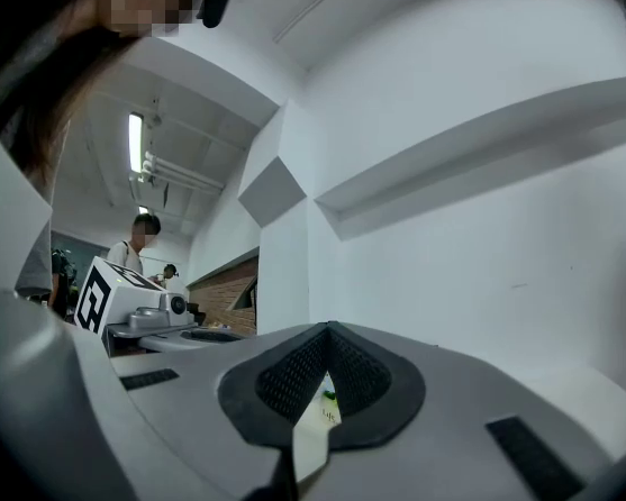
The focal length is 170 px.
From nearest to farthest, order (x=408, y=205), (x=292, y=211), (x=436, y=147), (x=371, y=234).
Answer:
1. (x=436, y=147)
2. (x=408, y=205)
3. (x=371, y=234)
4. (x=292, y=211)

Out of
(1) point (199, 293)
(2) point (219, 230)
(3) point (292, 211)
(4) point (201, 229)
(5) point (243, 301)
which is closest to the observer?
(3) point (292, 211)

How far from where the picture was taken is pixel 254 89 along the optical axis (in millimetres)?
720

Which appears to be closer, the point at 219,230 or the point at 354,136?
the point at 354,136

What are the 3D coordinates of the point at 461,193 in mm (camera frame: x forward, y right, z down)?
(410, 473, -178)

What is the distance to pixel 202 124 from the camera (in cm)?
169.9

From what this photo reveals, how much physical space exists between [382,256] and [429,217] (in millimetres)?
216

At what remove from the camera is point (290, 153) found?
66.4 cm

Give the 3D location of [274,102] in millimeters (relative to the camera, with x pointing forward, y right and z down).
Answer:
(812, -250, -885)

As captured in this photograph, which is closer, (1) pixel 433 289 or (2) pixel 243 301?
(1) pixel 433 289

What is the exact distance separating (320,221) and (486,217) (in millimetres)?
585

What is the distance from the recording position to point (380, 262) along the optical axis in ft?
1.937

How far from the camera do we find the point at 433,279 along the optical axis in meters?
0.448

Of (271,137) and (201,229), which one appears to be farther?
(201,229)

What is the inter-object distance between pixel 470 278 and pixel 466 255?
67 millimetres

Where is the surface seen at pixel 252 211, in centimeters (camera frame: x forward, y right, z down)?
(89.9, -33.6, -21.0)

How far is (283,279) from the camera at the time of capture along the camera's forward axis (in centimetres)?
68.7

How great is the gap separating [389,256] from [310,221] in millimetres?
323

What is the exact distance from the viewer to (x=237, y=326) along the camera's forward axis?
4.757 ft

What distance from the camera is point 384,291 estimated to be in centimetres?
55.8

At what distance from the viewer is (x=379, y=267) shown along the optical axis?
0.591 m

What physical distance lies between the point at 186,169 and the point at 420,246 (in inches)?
135.53

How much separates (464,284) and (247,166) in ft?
3.793
